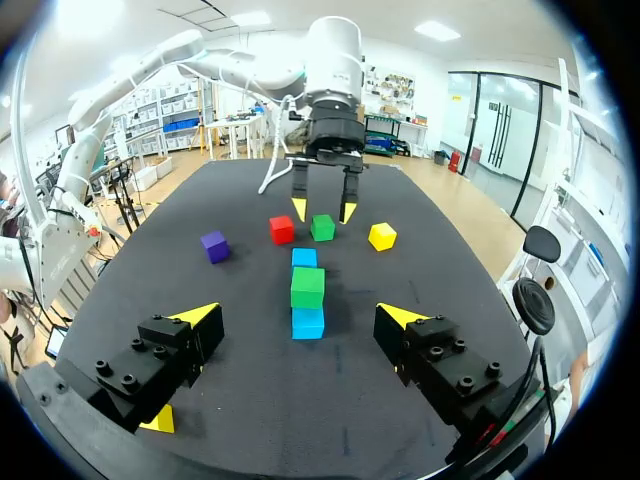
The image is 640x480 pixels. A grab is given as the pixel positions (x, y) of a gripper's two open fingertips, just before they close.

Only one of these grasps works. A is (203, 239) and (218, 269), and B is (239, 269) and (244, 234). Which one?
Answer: A

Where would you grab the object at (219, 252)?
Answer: [[200, 258], [231, 244]]

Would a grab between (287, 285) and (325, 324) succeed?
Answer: Yes

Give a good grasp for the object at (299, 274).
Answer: [[280, 305], [332, 306]]

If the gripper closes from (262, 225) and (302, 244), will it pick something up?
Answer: Yes

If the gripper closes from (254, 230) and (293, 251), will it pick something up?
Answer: No

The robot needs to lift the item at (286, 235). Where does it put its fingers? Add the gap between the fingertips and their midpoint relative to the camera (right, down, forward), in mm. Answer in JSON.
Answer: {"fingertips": [[264, 237], [297, 230]], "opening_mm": 54, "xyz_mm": [-40, 2, 331]}

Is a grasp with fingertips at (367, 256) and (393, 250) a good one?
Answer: No

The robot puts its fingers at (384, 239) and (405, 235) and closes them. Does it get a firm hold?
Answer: No

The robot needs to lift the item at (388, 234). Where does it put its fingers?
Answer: [[366, 227], [385, 257]]

